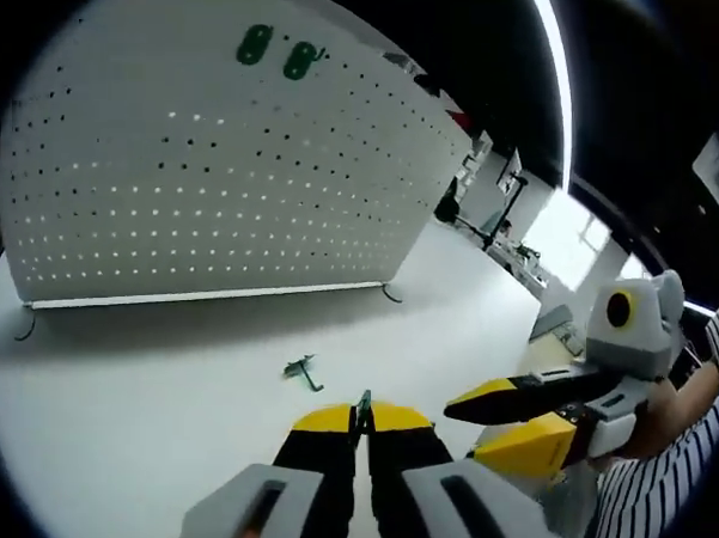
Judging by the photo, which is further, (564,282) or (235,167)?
(564,282)

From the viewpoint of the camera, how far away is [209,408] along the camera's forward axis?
0.628ft

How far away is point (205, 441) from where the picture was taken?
6.29 inches

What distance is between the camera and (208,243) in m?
0.263

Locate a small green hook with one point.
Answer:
(363,404)

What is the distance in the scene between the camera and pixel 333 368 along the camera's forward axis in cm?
31.4

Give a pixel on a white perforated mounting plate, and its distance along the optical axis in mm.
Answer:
[201,177], 212 mm

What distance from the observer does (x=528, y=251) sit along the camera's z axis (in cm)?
318.5

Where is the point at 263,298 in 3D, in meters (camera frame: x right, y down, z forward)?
(-0.145, 0.043, 0.362)

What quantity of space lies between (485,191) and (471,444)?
16.753ft

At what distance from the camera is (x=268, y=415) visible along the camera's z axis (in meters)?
0.219

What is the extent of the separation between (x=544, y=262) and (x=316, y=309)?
16.733ft

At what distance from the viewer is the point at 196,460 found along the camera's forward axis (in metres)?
0.139

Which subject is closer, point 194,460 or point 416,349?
point 194,460

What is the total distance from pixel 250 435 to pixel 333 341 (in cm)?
19.0

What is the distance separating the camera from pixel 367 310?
1.513 feet

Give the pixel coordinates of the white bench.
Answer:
[129,392]

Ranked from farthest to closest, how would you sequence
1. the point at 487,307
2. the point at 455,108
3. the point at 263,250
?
the point at 455,108
the point at 487,307
the point at 263,250

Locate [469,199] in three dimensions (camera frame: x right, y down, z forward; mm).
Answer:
(2200, -1427, 4606)
